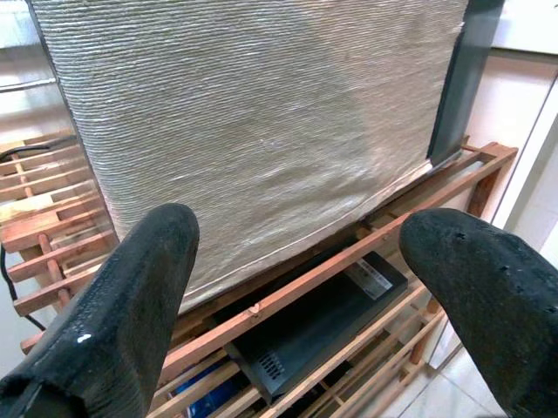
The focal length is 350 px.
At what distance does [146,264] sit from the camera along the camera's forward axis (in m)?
0.069

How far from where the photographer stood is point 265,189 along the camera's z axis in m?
0.241

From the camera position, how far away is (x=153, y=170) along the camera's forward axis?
188 millimetres

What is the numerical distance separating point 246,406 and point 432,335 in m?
0.550

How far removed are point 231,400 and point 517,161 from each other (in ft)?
1.682

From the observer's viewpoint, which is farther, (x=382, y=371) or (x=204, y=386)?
(x=382, y=371)

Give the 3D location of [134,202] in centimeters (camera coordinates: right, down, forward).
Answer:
(-7.8, -0.1, 19.3)

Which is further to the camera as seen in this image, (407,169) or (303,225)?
(407,169)

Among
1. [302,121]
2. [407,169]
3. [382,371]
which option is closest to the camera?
[302,121]

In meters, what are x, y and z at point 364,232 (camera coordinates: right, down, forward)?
(0.092, 0.030, 0.368)

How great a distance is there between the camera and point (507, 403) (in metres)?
0.068

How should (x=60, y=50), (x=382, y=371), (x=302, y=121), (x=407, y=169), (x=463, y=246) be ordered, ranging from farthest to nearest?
(x=382, y=371) → (x=407, y=169) → (x=302, y=121) → (x=60, y=50) → (x=463, y=246)

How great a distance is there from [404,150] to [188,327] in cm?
24.8

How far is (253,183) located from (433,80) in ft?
0.673

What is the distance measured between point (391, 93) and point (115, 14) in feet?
0.686

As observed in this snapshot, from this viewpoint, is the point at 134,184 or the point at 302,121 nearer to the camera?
the point at 134,184

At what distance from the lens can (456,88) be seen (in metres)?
0.357

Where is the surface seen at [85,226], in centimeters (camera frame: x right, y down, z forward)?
(-20.4, 2.4, 37.3)

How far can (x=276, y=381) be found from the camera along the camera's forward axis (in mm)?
381

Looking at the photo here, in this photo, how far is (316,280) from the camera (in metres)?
0.306

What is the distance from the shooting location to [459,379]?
34.14 inches

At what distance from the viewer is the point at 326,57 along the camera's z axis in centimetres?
22.3

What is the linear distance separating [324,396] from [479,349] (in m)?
0.591
